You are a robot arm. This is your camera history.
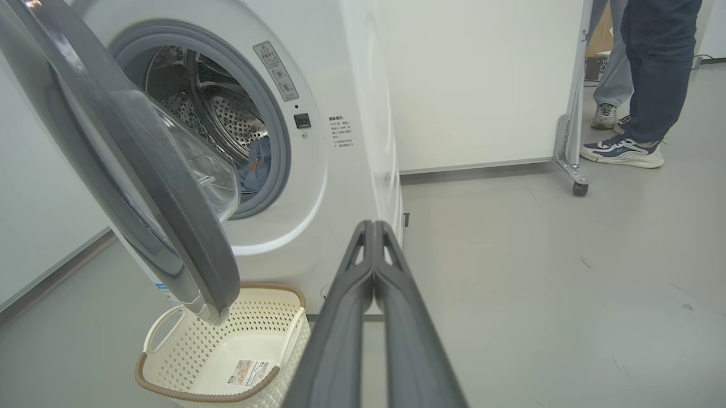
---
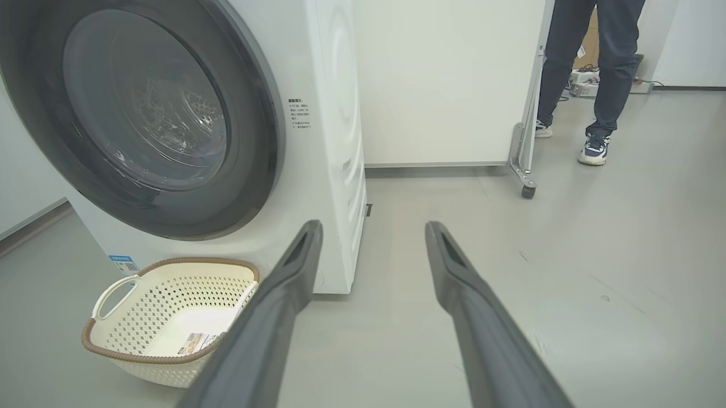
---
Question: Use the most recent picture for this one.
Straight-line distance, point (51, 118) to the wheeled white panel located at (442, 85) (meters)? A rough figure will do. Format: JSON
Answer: {"result_m": 0.93}

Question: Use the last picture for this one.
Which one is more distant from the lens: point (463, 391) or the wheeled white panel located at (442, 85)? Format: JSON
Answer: {"result": "wheeled white panel located at (442, 85)"}

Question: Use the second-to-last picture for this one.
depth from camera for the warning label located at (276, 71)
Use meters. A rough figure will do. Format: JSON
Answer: {"result_m": 0.35}

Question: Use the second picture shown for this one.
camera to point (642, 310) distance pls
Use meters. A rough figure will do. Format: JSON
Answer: {"result_m": 0.55}

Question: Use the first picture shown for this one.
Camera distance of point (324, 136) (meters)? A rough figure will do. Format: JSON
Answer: {"result_m": 0.37}

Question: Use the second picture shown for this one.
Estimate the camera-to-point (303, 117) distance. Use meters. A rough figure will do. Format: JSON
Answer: {"result_m": 0.40}

